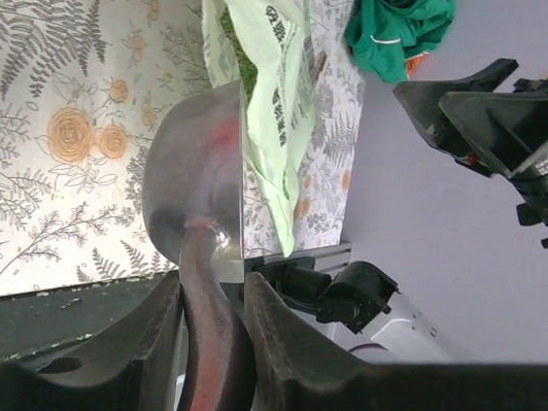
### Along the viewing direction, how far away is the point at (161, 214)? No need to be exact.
162 millimetres

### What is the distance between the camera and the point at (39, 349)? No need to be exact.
305 millimetres

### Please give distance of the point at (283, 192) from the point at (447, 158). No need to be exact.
571 millimetres

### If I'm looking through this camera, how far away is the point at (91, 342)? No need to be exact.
82 millimetres

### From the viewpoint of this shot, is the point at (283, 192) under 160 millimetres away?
no

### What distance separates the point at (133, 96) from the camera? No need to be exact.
353 millimetres

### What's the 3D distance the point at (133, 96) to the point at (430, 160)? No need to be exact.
662 millimetres

